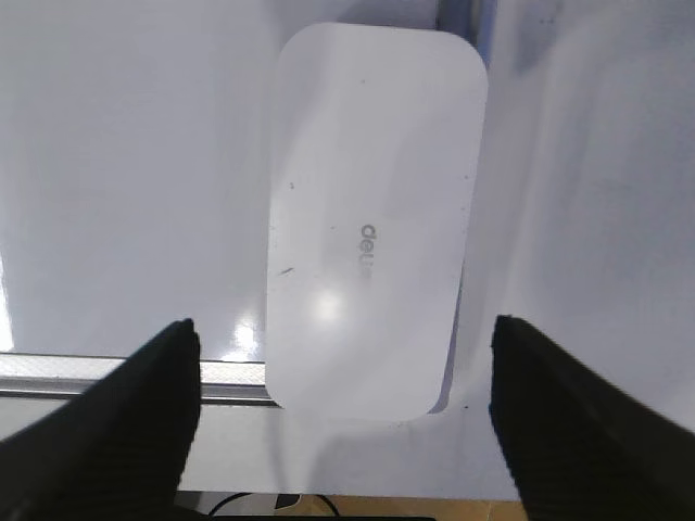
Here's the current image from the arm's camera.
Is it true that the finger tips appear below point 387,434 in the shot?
No.
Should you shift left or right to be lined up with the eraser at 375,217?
Right.
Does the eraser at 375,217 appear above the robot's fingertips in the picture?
Yes.
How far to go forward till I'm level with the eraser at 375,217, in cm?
5.1 cm.
